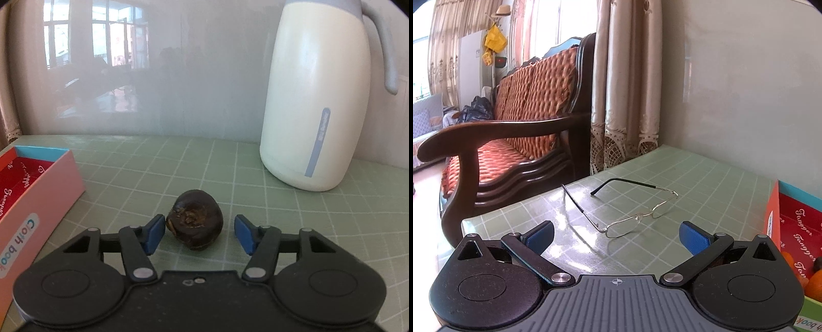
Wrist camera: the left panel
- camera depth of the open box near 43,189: 6 inches.
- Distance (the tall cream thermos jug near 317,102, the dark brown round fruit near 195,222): 6 inches.
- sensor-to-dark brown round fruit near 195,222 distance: 6 inches.
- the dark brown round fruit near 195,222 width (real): 2 inches.
